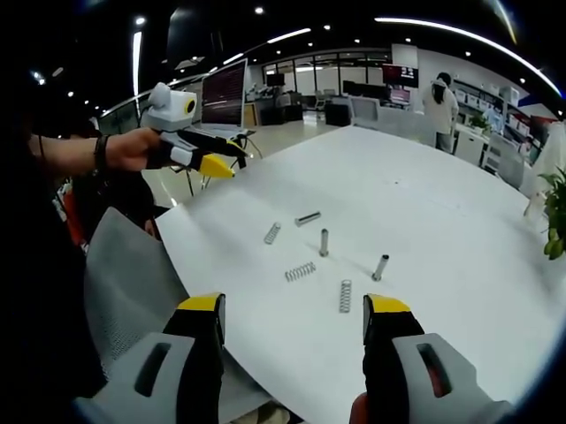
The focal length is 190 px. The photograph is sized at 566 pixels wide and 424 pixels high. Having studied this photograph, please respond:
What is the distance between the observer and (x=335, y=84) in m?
4.663

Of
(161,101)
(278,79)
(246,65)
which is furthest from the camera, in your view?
(278,79)

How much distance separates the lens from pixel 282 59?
443.9cm

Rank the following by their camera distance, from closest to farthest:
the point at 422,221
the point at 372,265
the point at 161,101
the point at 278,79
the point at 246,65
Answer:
the point at 161,101 → the point at 372,265 → the point at 422,221 → the point at 246,65 → the point at 278,79

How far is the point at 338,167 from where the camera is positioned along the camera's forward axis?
1.976ft

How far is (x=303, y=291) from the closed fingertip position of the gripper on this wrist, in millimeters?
166

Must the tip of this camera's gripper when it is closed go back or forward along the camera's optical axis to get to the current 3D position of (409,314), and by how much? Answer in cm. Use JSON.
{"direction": "back", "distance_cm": 5.3}

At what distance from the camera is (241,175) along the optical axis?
2.064 ft

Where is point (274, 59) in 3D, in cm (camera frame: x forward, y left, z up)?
(444.4, 49.1, 502.2)

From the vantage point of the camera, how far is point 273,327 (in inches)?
9.27

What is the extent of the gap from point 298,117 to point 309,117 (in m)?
0.324

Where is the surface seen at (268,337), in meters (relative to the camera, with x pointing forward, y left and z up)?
(0.223, 0.030, -0.172)

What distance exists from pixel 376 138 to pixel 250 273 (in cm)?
92.0

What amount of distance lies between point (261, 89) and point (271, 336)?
583.5 centimetres

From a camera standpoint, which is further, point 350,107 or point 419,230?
point 350,107

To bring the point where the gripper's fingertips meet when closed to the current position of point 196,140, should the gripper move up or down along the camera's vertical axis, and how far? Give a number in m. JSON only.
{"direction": "up", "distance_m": 0.194}

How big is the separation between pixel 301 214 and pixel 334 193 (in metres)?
0.122

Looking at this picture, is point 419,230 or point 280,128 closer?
point 419,230

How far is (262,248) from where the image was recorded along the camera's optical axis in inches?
14.14

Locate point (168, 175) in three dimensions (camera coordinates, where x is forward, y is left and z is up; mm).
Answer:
(2908, 2262, 758)

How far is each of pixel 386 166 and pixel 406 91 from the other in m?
2.938

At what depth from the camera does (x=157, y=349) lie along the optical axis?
0.147ft

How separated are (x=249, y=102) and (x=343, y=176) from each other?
5172mm

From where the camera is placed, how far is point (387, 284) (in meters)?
0.264

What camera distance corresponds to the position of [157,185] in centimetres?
260.9

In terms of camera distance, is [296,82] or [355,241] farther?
[296,82]

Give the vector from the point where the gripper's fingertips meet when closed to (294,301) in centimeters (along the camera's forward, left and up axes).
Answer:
(14.0, -0.4, -7.0)
